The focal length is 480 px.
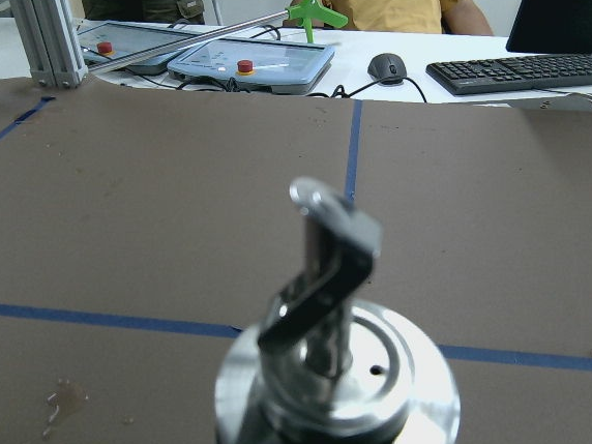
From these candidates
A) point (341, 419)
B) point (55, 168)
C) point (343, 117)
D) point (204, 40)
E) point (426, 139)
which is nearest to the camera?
point (341, 419)

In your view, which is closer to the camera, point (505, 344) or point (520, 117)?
point (505, 344)

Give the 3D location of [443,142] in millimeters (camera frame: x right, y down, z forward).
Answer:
(167, -91, 538)

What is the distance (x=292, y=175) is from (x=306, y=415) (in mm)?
402

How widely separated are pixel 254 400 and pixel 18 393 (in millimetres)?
252

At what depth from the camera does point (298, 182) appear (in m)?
0.472

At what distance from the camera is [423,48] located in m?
1.126

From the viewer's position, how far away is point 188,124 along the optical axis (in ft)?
1.877

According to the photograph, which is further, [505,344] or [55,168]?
[55,168]

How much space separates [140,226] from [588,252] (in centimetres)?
37.6

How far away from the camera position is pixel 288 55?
995 millimetres

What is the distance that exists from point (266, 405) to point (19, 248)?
0.370 metres

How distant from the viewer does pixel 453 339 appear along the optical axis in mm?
316

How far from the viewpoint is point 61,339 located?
31.9cm

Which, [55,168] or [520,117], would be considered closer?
[55,168]

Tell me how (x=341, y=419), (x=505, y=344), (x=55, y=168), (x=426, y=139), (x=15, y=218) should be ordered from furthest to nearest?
1. (x=426, y=139)
2. (x=55, y=168)
3. (x=15, y=218)
4. (x=505, y=344)
5. (x=341, y=419)

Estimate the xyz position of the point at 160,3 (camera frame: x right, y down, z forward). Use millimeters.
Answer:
(-450, -729, 1598)

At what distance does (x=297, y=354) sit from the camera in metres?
0.099

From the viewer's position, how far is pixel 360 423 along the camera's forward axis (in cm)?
8.8

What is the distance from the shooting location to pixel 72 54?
62.1 cm

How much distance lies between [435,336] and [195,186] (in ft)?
0.869

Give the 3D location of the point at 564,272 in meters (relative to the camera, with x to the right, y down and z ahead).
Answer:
(0.209, 0.040, 0.368)

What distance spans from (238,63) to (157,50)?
18.9 centimetres
